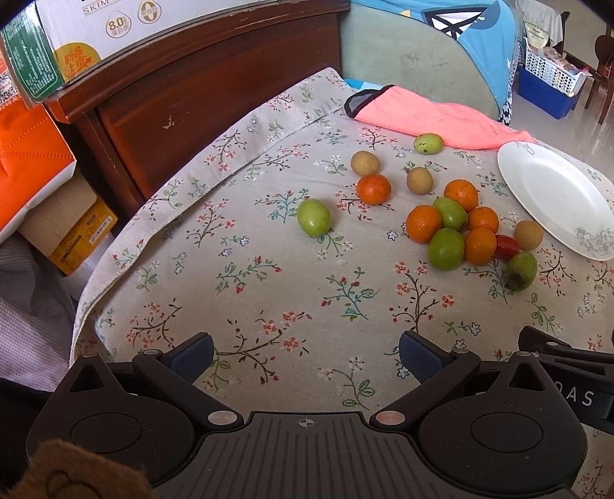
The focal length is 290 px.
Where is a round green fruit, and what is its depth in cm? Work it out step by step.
Pixel: (312, 213)
Opposite edges: (305, 200), (322, 234)
Size in the image = sqrt((322 - 305)**2 + (234 - 200)**2) = 38 px
Real size ~ 3.3 cm
Depth = focal length * real size / size in the image = 290 * 3.3 / 38 = 25.2 cm
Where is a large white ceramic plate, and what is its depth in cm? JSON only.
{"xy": [542, 182], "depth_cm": 26.4}
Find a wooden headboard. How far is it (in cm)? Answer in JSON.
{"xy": [150, 108], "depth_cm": 23.2}
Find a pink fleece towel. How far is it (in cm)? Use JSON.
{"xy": [393, 108], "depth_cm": 32.9}
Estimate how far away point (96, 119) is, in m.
0.19
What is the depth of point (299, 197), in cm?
27.4
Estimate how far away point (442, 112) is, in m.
0.32
